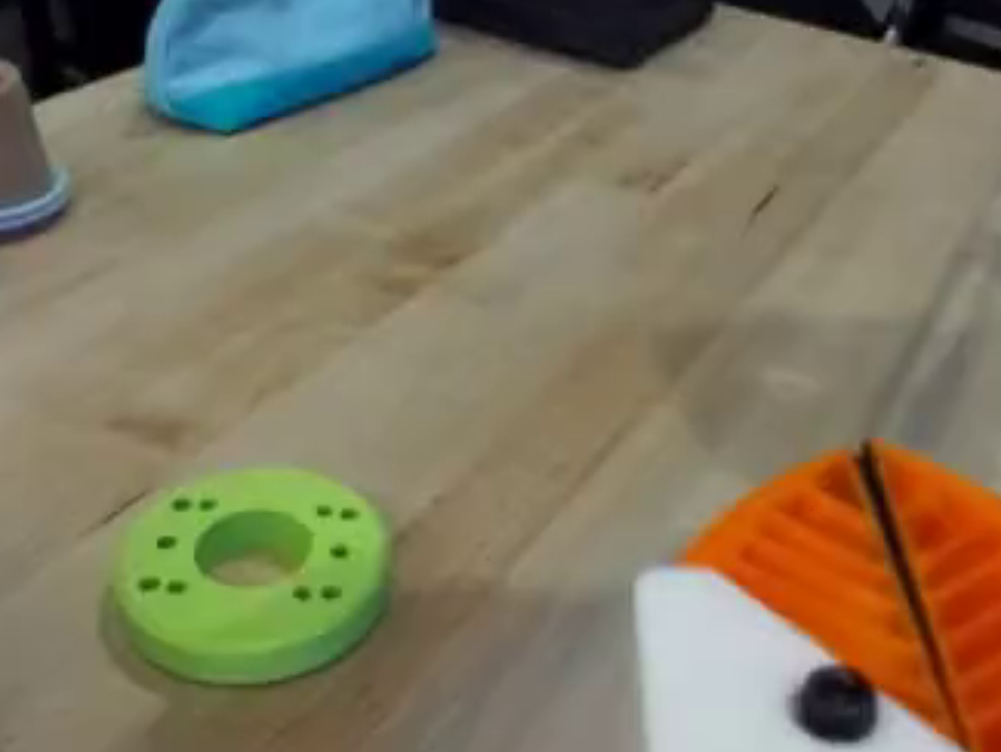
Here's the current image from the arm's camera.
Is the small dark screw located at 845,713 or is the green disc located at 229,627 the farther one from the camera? The green disc.
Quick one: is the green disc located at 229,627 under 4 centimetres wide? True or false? False.
